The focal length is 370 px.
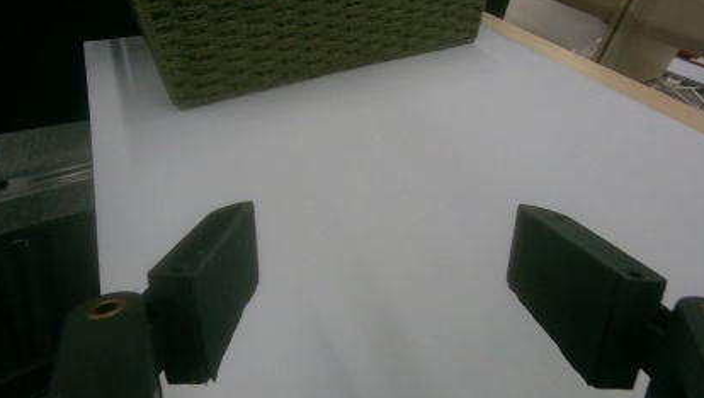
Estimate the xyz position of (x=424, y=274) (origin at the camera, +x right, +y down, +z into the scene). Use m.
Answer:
(0.044, 0.046, 0.224)

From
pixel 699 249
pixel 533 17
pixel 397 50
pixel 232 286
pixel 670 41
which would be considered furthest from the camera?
pixel 533 17

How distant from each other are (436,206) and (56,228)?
1.167ft

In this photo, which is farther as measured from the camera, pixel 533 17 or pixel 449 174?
pixel 533 17

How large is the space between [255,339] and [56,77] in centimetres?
137.6

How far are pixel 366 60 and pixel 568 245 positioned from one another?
37.1 cm

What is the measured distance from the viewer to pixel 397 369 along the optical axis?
0.183 metres

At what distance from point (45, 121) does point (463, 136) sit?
1.457 m

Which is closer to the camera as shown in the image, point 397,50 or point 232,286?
point 232,286

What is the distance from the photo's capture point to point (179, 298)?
0.067 metres

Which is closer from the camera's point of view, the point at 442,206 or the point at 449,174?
the point at 442,206

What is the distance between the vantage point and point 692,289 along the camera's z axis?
221 millimetres

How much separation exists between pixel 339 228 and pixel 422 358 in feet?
0.318

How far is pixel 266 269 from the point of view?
0.733 feet

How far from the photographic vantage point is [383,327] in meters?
0.199

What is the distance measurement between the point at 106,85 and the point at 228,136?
168 mm

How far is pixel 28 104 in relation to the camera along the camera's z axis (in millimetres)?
1162

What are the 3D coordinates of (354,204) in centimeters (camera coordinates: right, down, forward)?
(0.2, 0.4, 26.4)

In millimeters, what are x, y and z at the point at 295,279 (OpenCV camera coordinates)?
(-34, 48, 219)

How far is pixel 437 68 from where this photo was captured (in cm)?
41.8

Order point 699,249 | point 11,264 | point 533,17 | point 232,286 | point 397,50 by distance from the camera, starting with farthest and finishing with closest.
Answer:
point 533,17 → point 397,50 → point 11,264 → point 699,249 → point 232,286

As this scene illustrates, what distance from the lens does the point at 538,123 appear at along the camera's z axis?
0.345 m

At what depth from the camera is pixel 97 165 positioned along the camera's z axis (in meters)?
0.288
